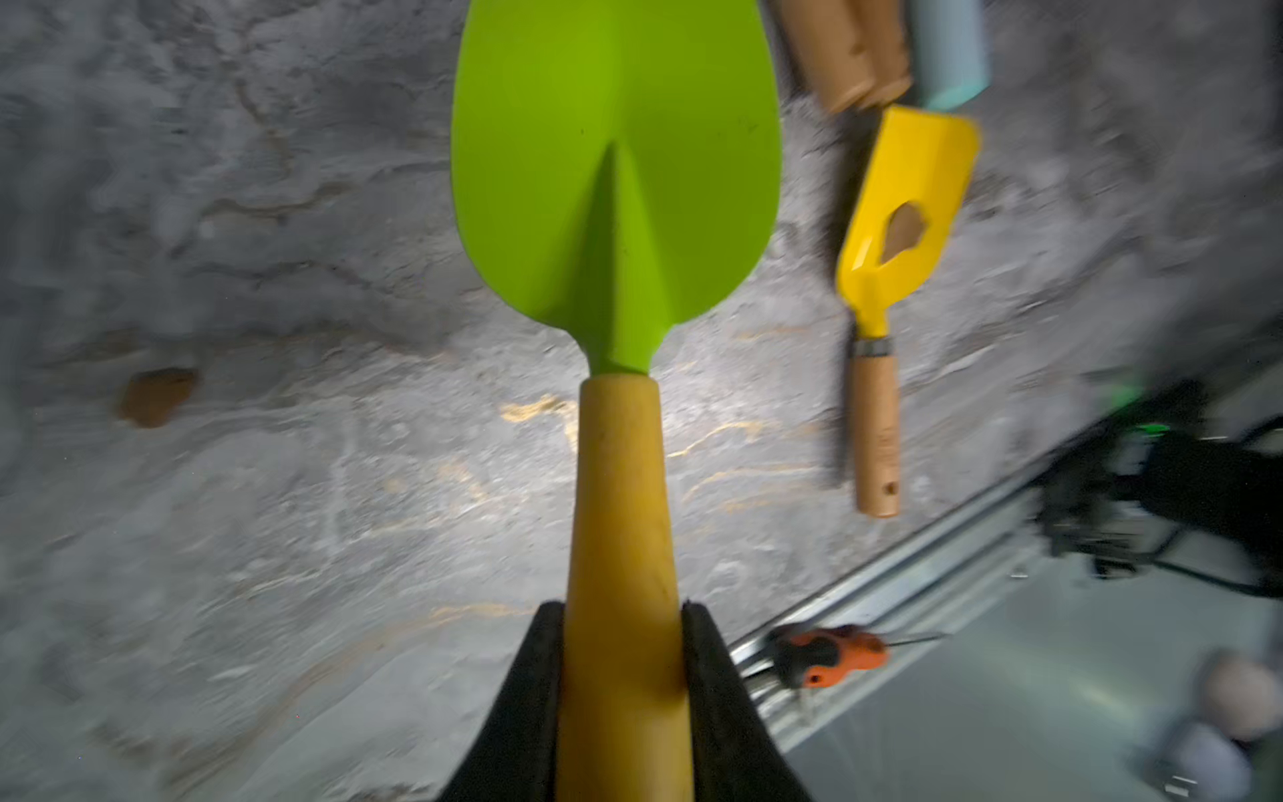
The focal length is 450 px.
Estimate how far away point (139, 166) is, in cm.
14.0
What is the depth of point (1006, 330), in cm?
29.0
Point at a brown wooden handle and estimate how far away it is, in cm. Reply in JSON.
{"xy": [875, 388], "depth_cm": 23.6}
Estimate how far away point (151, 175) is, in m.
0.14
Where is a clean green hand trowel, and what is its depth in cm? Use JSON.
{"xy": [617, 131], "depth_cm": 9.5}
